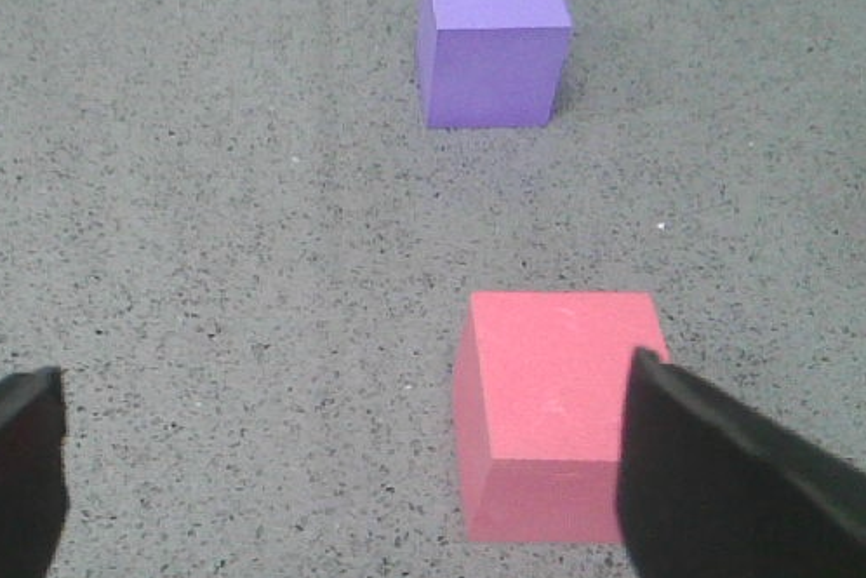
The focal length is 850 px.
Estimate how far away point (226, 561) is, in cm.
28.2
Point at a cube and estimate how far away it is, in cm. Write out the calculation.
Location: (545, 357)
Opposite edges: (560, 293), (560, 540)
Apparent size = 540 − 293 = 247 px
Real size ≈ 8.0 cm
Distance = focal length × real size ÷ apparent size = 850 × 8.0 ÷ 247 = 27.5 cm
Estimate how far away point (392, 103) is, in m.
0.44
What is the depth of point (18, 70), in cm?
45.6
